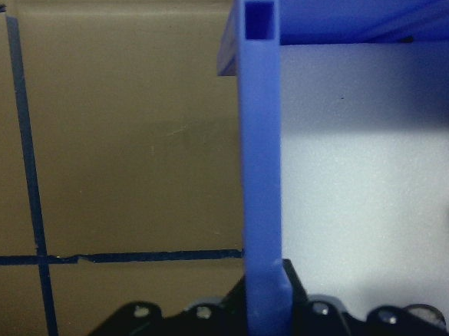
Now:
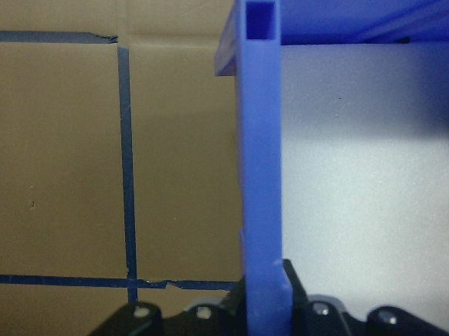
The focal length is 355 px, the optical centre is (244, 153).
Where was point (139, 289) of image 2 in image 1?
[50, 265]
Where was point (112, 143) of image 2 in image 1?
[8, 117]
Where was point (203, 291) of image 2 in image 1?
[116, 264]
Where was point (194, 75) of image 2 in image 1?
[88, 43]
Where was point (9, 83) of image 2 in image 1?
out of view
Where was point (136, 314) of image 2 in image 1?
on the gripper
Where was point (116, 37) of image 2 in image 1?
[3, 6]
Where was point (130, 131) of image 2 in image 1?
[26, 104]
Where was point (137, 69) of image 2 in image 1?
[28, 39]
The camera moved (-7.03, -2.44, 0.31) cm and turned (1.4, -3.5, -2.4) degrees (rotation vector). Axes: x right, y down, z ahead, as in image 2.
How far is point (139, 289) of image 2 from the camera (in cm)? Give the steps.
Match in image 1: (50, 265)
Lens distortion: small
Without the rotation = (50, 265) rotated by (-1.4, 3.5, 2.4) degrees = (71, 263)
Parallax in x = 71 − 139 = -68 px
Pixels from centre = 71 − 244 = -173 px
Depth = (focal length × move right − pixels from centre × move ahead) ÷ parallax = (355 × (-7.03) − (-173) × 0.31) ÷ (-68) = (-2495.65 − (-53.63)) ÷ (-68) = -2442.02 ÷ (-68) = 35.9 cm
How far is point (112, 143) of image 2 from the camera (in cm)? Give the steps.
Match in image 1: (8, 117)
Lens distortion: small
Without the rotation = (8, 117) rotated by (-1.4, 3.5, 2.4) degrees = (40, 118)
Parallax in x = 40 − 112 = -72 px
Pixels from centre = 40 − 244 = -204 px
Depth = (focal length × move right − pixels from centre × move ahead) ÷ parallax = (355 × (-7.03) − (-204) × 0.31) ÷ (-72) = (-2495.65 − (-63.24)) ÷ (-72) = -2432.41 ÷ (-72) = 33.8 cm
